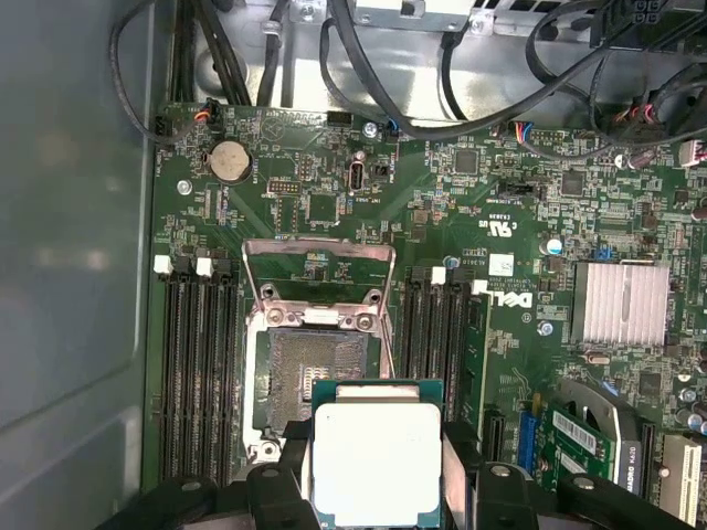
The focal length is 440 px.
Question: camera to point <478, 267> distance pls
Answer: 0.237 metres

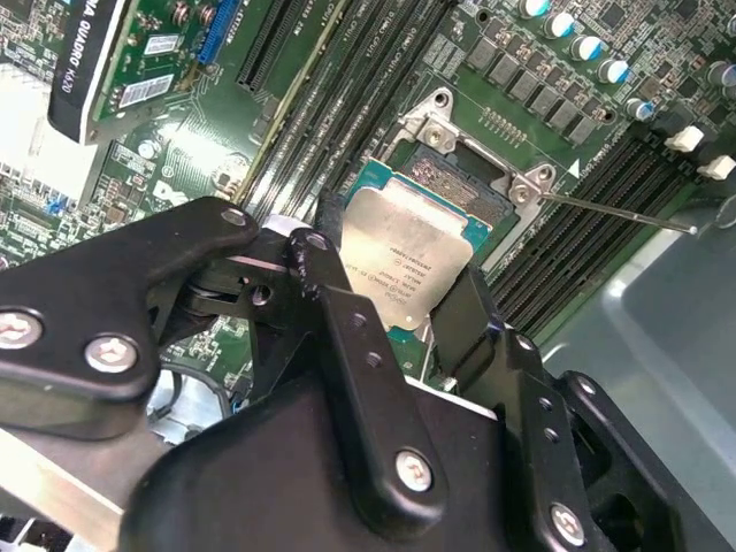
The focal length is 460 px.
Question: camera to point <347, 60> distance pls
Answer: 0.177 metres

